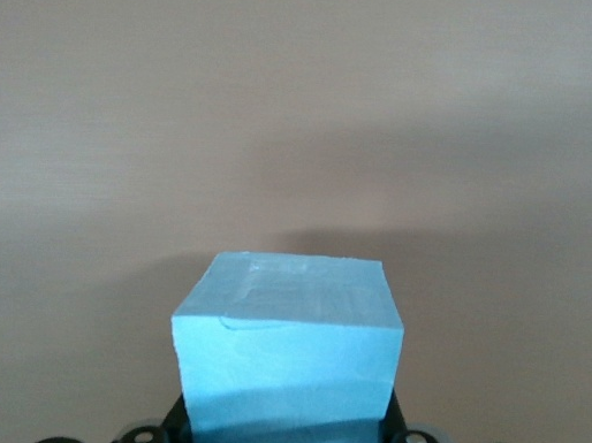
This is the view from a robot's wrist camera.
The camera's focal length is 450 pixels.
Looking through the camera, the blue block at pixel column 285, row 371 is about 113mm away.
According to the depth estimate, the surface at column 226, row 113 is 216mm from the camera.
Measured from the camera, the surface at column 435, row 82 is 220mm away.
